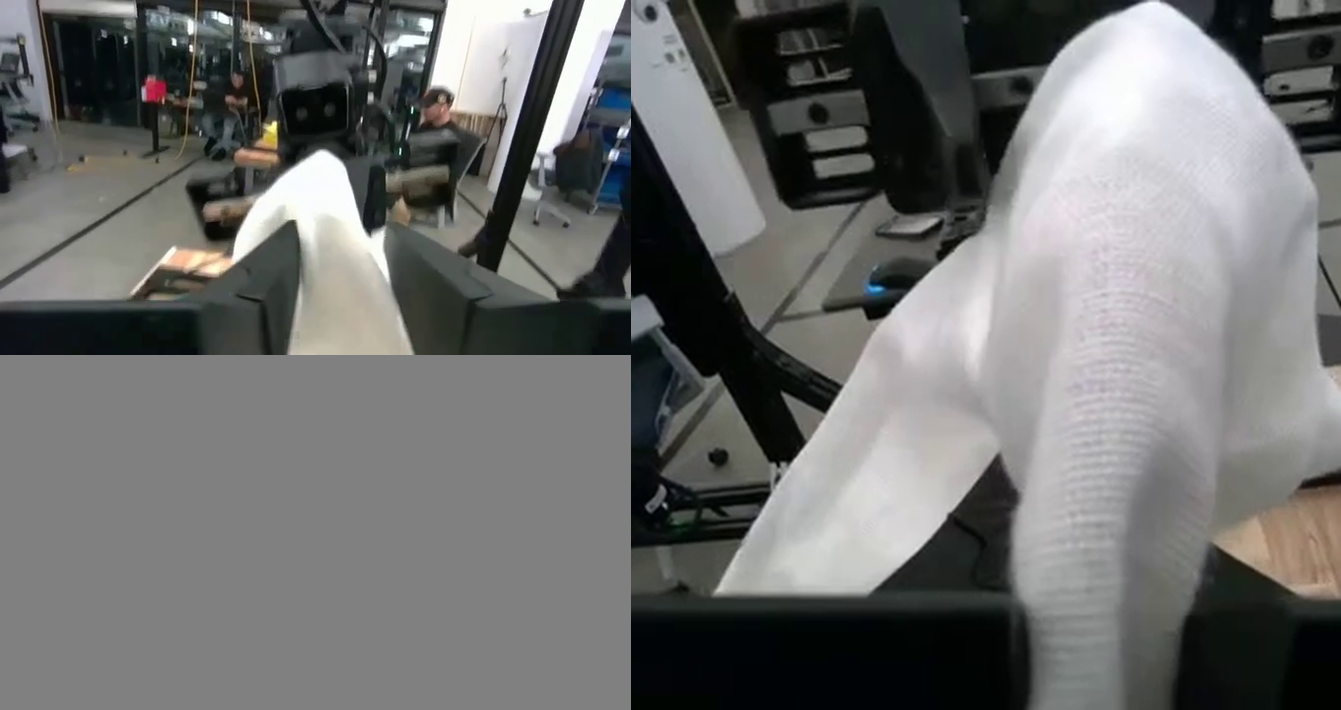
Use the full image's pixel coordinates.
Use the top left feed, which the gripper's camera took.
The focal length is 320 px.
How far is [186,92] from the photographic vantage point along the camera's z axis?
4.489 metres

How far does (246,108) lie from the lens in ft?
14.205

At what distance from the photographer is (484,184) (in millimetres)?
4566

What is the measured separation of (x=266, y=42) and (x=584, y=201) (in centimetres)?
455.7

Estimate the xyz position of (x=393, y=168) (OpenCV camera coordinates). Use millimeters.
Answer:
(53, -9, 225)

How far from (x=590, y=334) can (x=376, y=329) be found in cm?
8.6

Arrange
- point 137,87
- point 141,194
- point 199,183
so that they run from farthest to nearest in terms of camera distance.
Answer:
point 137,87, point 141,194, point 199,183

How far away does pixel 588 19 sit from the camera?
3.344 metres

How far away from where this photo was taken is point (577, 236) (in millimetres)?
3335

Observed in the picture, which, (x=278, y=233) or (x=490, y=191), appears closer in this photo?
(x=278, y=233)

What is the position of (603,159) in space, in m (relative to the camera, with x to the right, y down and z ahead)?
(3.026, -0.224, 3.334)

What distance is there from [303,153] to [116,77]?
541.0 centimetres

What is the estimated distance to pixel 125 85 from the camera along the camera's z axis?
458.9cm

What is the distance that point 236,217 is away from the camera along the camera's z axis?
0.226 meters

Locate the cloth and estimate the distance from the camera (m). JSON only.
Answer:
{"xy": [320, 246], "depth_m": 0.113}

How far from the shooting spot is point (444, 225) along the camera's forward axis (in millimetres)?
3142

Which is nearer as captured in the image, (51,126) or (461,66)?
(461,66)

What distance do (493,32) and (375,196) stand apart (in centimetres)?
463.8
